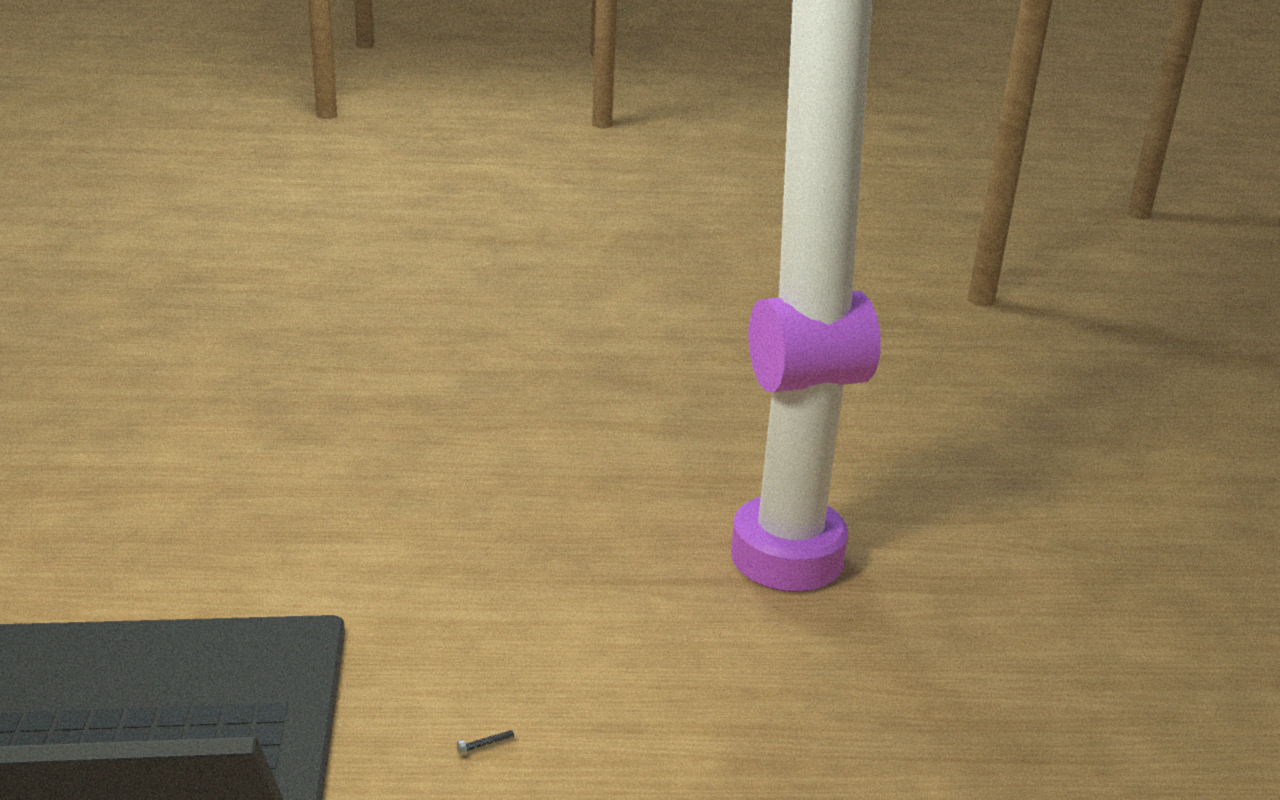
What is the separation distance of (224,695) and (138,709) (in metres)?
0.049

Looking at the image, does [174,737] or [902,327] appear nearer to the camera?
[174,737]

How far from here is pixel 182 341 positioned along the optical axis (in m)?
1.239

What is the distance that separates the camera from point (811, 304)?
859 mm

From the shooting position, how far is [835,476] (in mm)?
1084

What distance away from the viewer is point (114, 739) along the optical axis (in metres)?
0.772

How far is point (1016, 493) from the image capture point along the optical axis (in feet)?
3.526

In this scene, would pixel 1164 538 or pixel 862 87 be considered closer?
pixel 862 87

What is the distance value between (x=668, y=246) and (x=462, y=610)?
68.1cm

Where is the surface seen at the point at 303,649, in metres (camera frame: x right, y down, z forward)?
(-0.213, 0.158, 0.849)

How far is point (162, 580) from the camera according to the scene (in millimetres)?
924

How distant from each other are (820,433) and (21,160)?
46.86 inches

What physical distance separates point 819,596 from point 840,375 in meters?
0.168

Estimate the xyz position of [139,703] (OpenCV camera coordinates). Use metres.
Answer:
(-0.298, 0.181, 0.799)

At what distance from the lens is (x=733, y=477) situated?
1.076 m

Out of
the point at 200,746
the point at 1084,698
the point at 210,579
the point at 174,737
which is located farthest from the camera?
the point at 210,579

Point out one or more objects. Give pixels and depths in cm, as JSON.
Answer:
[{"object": "bolt", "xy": [482, 742], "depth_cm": 79.2}]

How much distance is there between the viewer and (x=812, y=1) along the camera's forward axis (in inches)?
31.27
